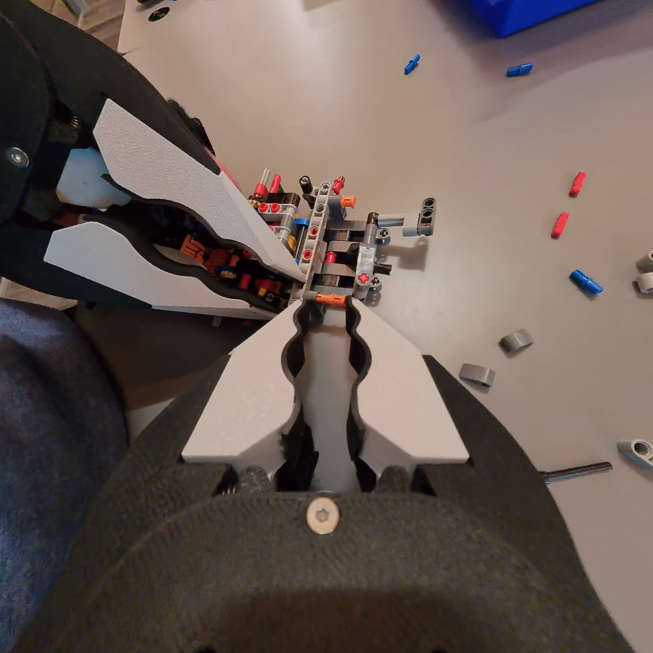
What is the depth value of point (383, 458)? No need to be exact. Answer: 3 in
I'm trying to tell which is farther from the camera, point (194, 468) or point (642, 333). Answer: point (642, 333)
What is the depth value of point (528, 403)? No need to be exact. Answer: 5 in
From the camera's point of view, is point (356, 106) or point (118, 221) farther away? Answer: point (356, 106)
